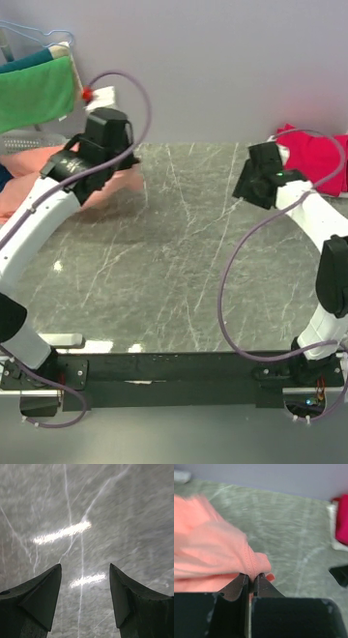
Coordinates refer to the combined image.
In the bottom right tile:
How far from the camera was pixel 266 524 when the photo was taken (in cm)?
51.9

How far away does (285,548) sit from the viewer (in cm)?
52.0

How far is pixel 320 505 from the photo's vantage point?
2.011 feet

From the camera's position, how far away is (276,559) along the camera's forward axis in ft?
1.641

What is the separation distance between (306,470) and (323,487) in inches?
4.97

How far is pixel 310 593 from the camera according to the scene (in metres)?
0.509

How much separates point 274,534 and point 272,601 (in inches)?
19.45

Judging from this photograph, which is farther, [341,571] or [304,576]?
[304,576]

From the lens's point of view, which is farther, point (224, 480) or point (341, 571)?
point (224, 480)

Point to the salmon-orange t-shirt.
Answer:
[199, 544]

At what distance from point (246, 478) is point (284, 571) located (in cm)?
35.1

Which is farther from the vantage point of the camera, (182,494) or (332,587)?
(332,587)

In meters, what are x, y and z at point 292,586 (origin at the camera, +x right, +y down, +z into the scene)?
(0.112, 0.124, 0.496)

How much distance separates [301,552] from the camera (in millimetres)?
536

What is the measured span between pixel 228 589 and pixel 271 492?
1.761 ft

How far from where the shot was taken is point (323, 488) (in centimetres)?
54.9

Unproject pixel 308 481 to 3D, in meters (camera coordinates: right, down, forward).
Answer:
(0.174, -0.252, 0.517)

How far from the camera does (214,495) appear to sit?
19.17 inches
